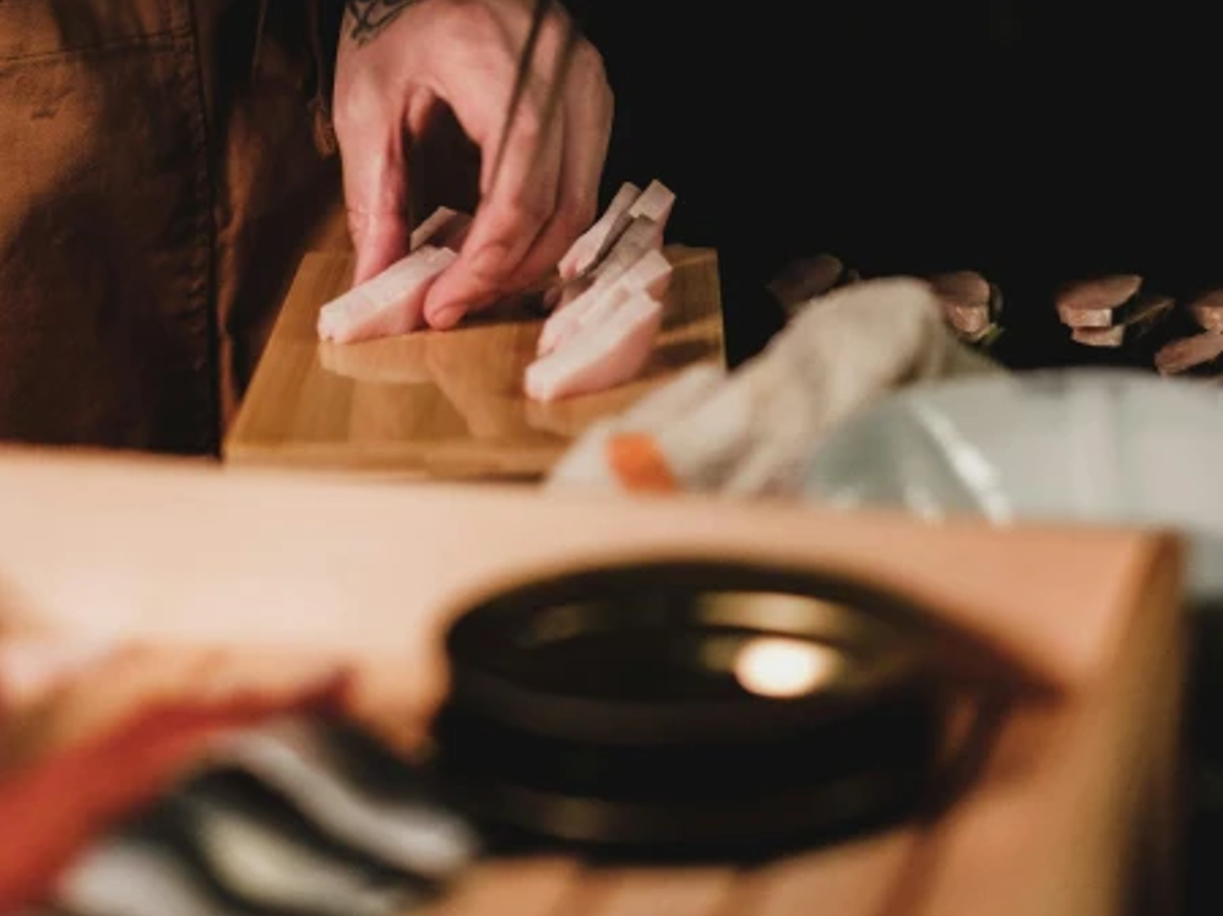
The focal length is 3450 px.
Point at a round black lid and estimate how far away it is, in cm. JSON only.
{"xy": [691, 710], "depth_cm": 74.6}
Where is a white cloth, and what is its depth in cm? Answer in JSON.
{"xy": [784, 395], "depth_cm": 94.8}
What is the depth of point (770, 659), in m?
0.782
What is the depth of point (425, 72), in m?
1.345
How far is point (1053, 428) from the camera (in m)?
0.889
